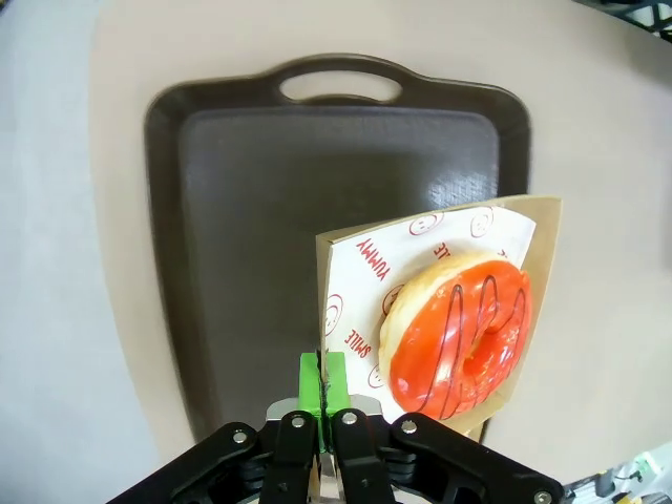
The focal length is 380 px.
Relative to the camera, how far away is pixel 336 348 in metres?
0.15

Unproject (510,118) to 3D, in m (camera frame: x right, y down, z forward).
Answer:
(0.134, -0.106, 0.257)

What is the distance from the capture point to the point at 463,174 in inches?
11.18

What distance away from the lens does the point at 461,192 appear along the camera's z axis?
28.8 centimetres

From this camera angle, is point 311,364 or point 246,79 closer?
point 311,364

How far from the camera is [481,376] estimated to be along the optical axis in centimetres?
16.8

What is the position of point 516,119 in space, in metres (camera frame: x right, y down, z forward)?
(0.137, -0.105, 0.254)

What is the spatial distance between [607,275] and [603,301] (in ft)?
0.10

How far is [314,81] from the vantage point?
261 mm

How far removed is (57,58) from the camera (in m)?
0.24

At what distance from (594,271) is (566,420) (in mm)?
193

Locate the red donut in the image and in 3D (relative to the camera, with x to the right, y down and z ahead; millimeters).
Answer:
(462,336), at (54, 34, 153)

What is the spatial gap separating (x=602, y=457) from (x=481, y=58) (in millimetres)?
548

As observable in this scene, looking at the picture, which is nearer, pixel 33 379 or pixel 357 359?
pixel 357 359

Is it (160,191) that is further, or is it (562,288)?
(562,288)

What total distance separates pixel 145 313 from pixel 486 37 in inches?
14.81

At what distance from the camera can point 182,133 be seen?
0.876 feet

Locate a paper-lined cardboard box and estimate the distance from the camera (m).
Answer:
[362,257], 0.139 m

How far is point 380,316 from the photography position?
15.5 cm
